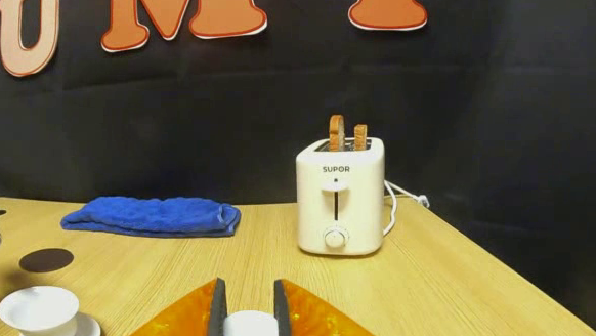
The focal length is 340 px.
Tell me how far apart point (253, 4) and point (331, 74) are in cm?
21.7

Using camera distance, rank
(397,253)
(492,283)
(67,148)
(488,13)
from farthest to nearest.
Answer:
(67,148)
(488,13)
(397,253)
(492,283)

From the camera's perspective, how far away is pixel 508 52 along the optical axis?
547 millimetres

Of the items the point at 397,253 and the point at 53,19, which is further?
the point at 53,19

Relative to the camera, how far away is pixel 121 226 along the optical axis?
55.3 cm

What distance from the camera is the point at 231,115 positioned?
64.3cm

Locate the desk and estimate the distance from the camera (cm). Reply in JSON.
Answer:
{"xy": [457, 317], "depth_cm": 27.6}

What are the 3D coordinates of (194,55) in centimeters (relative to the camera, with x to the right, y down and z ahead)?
(-20.4, -25.4, 59.7)

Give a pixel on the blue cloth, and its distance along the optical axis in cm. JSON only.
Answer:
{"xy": [153, 216], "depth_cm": 58.7}

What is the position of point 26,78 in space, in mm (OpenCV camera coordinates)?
(-698, -253, 604)

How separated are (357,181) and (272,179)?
0.308 metres

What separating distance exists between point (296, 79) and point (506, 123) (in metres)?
0.462

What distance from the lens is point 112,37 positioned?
0.579 meters

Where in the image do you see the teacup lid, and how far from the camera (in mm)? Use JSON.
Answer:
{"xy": [252, 331], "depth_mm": 116}

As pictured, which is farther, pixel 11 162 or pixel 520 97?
pixel 11 162

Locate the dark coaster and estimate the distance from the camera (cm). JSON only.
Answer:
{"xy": [46, 260], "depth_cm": 40.8}

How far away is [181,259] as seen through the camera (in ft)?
1.534

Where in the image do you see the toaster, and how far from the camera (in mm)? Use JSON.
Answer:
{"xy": [342, 196], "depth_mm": 425}

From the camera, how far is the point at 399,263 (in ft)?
1.348

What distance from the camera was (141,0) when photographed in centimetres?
55.5

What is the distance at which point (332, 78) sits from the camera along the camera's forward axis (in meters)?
0.605

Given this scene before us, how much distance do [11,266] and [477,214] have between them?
92.3 cm
